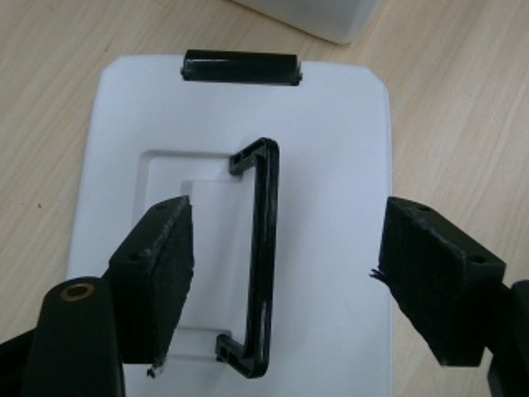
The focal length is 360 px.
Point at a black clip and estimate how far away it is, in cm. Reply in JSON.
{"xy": [240, 66], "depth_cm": 20.8}
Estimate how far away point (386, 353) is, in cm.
18.2
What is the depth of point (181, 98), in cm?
20.7
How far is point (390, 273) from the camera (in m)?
0.096
